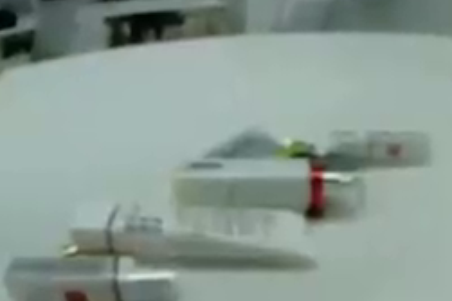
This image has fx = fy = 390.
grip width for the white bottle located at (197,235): 0.043 m
